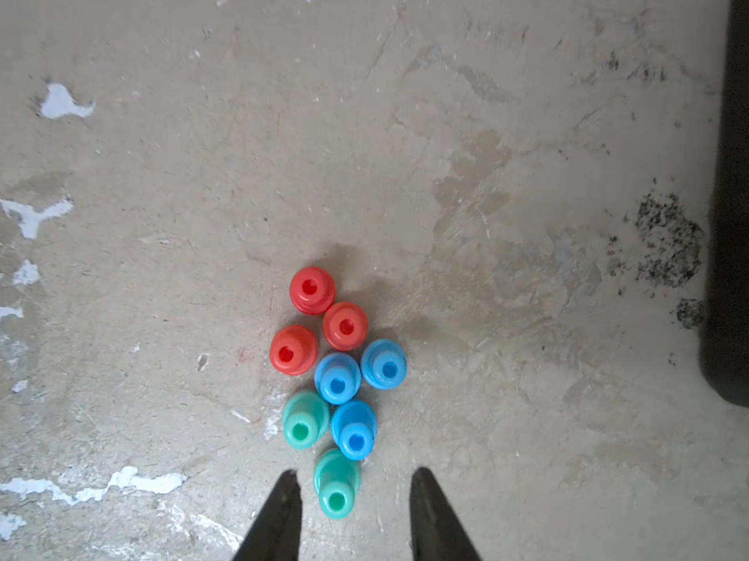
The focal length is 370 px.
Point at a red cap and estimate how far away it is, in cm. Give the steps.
Location: (346, 324)
Endpoints: (323, 326), (368, 326)
Size in pixels = 368 - 323 = 45 px
Real size ≈ 2.3 cm
Depth = focal length * real size / size in pixels = 370 * 2.3 / 45 = 18.9 cm
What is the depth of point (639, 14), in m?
0.254
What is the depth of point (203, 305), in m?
0.219
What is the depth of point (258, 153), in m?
0.229
